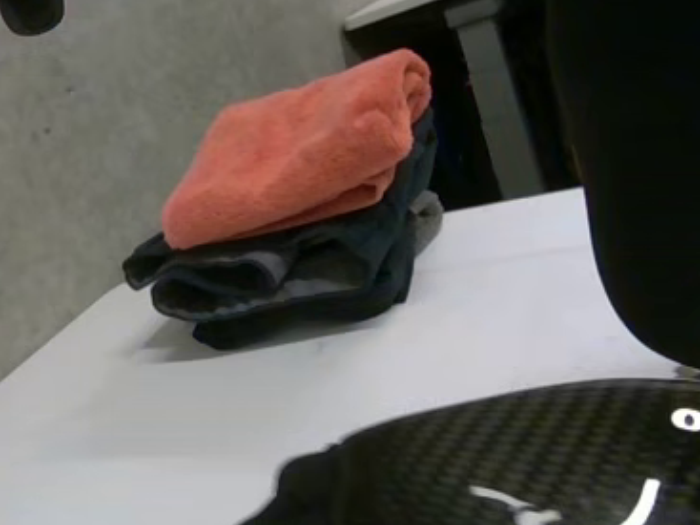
[request] Can you tell how far pixel (237, 483) is from the camera?
[reply] About 44.5 cm
[request] Depth reading at pixel (445, 359)?
[reply] About 50.2 cm
[request] How far is pixel (327, 142) from pixel (237, 483)?
[reply] About 23.5 cm
[request] Tell me how far it is between pixel (445, 359) and pixel (60, 514).
[reply] About 27.2 cm
[request] Give me the range from the camera to pixel (60, 514).
[reply] About 47.1 cm
[request] Tell me how far into the scene pixel (100, 10) sits, measured from the camera.
[reply] About 97.6 cm
